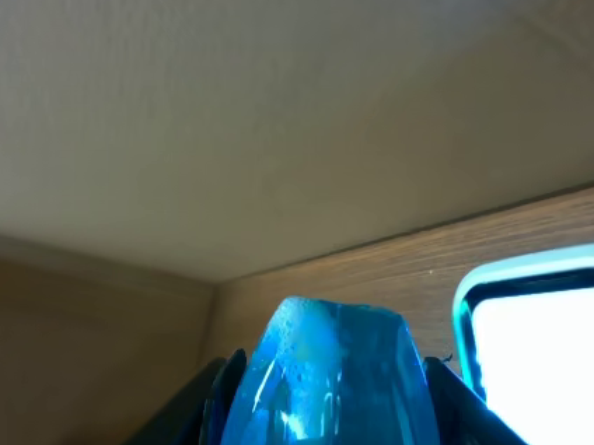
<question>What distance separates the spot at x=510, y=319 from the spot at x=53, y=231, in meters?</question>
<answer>My estimate is 0.657 meters.</answer>
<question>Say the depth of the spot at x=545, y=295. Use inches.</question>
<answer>The camera is 6.1 inches from the spot at x=545, y=295.</answer>
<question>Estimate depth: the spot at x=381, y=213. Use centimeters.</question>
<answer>35.6 centimeters from the camera.</answer>
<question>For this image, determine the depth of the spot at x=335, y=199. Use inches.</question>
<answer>That's 13.8 inches.</answer>
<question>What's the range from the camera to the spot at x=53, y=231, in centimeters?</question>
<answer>That's 66.7 centimeters.</answer>
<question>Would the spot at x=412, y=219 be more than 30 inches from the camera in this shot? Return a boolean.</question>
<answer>False</answer>
